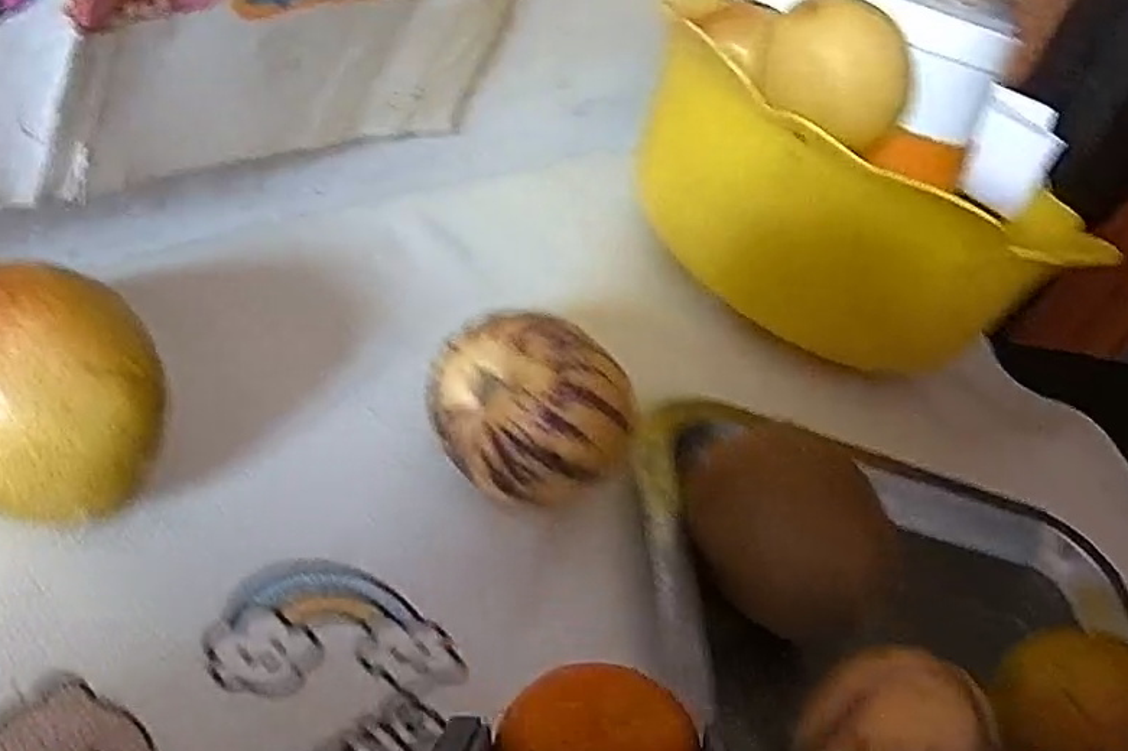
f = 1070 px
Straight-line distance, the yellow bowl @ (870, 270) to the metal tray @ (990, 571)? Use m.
Approximately 0.116 m
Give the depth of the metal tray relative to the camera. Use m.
Approximately 0.365 m
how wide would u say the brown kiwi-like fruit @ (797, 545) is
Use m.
Approximately 0.049 m
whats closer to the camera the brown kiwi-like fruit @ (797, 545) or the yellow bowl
The brown kiwi-like fruit
